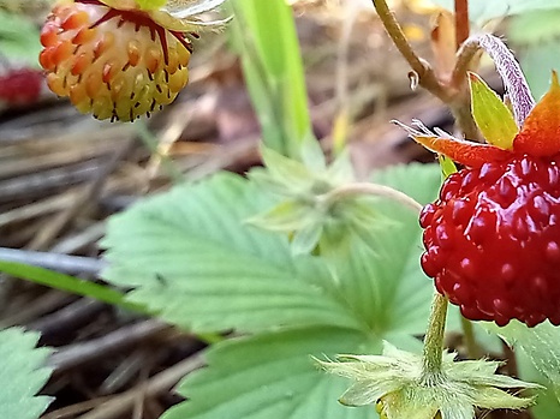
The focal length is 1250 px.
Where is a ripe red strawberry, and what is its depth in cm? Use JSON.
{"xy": [538, 213], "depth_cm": 6.5}
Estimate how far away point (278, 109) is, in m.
0.12
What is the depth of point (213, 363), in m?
0.09
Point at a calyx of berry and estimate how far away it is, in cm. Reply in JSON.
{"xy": [528, 115], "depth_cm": 6.7}
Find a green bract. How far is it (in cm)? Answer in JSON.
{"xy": [426, 389], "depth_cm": 7.1}
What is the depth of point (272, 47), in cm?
10.7
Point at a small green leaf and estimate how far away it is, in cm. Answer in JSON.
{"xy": [219, 262], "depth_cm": 9.6}
